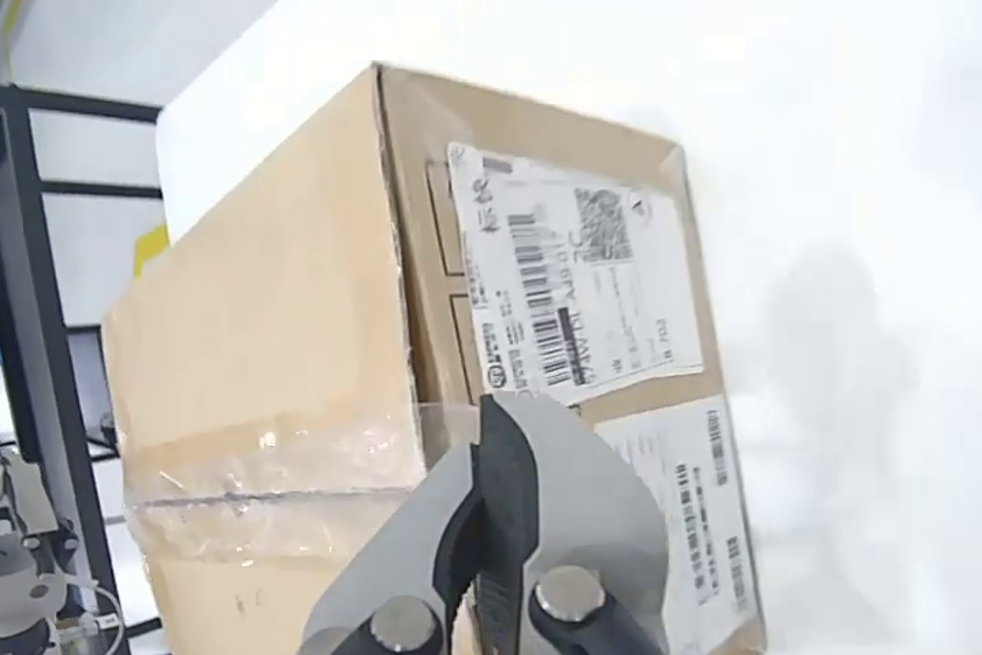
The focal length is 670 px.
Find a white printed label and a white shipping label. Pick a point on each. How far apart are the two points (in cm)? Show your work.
White printed label: at (681, 447), depth ~ 26.7 cm
White shipping label: at (577, 272), depth ~ 22.8 cm
Gap across the image ~ 7.7 cm
Depth gap = 26.7 - 22.8 = 3.9 cm
Distance = sqrt(gap across the image**2 + depth gap**2) = sqrt(7.7**2 + 3.9**2) = 8.6 cm
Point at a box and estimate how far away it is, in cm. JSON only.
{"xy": [438, 242], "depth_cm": 18.8}
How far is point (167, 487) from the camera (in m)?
0.348
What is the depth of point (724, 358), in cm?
29.9
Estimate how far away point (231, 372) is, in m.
0.267
